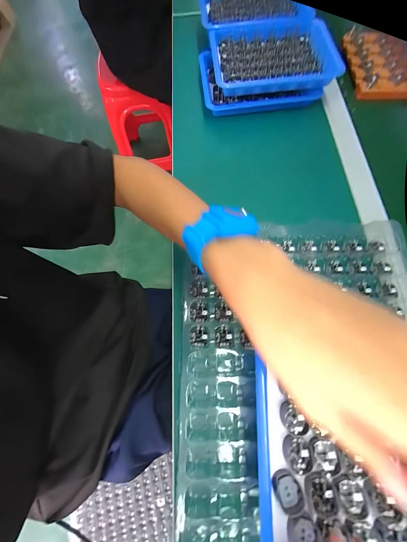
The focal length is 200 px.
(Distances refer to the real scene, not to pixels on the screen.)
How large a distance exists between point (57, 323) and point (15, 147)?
0.669 ft

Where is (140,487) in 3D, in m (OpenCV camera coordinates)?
(-0.200, 0.686, 0.627)

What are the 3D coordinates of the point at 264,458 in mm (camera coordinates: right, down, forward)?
(61, 189, 200)

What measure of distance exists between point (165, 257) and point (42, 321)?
0.80m

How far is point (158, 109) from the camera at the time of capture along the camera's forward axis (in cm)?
85.2

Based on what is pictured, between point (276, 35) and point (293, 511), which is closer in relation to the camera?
point (293, 511)

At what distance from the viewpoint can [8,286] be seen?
0.670 ft

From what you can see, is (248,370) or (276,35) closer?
(248,370)

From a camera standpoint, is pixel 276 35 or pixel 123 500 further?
pixel 123 500

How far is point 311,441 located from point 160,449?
0.691ft

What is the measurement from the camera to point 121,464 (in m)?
0.28

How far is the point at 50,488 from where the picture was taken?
0.26m

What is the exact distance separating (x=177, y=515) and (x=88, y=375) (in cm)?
19.3

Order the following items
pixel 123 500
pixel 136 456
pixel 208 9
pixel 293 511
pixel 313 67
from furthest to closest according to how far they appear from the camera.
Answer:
pixel 123 500 > pixel 208 9 > pixel 313 67 > pixel 136 456 > pixel 293 511

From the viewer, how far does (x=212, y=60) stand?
1.310ft

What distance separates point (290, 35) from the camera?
0.36 meters

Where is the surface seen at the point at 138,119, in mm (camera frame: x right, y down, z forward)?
(-365, -847, 1107)

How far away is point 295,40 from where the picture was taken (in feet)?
1.20

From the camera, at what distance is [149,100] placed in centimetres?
76.4

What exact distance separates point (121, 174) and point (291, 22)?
0.45 m

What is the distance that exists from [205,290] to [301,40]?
49.3 cm

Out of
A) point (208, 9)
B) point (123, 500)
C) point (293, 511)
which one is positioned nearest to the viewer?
point (293, 511)

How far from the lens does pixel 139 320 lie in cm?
35.0
